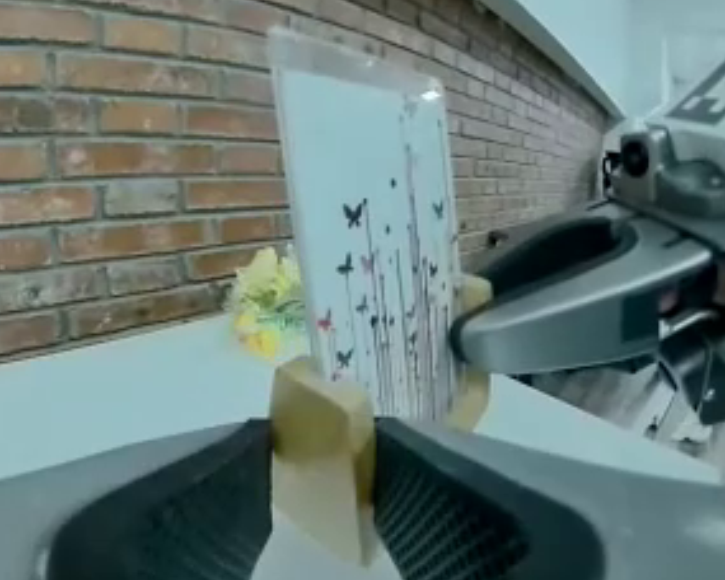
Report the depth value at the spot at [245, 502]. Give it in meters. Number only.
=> 0.102
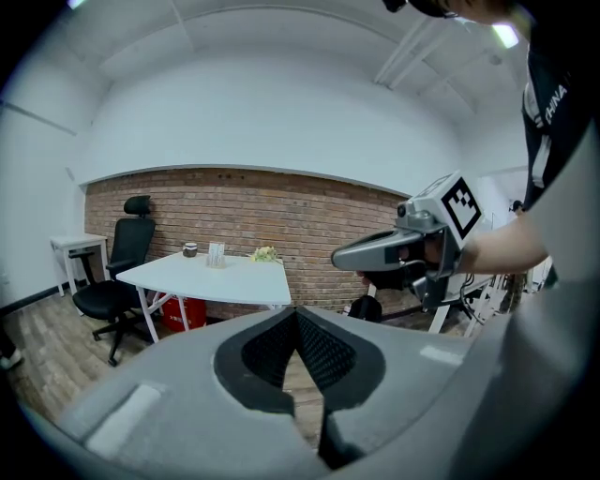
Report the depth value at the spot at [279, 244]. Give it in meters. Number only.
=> 1.167
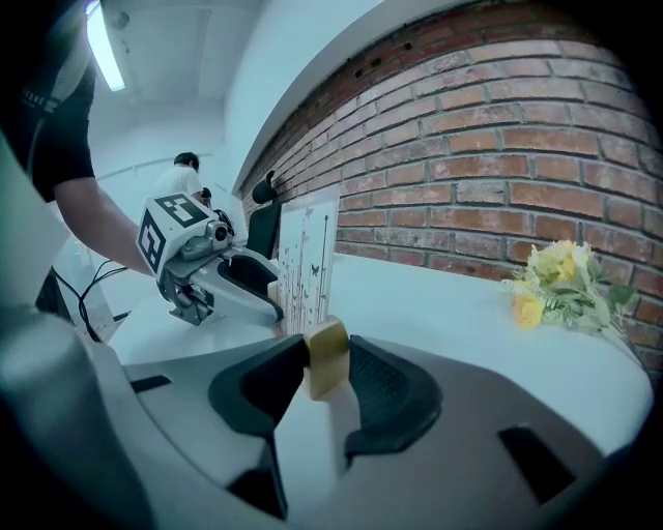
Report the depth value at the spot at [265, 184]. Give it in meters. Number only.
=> 0.885
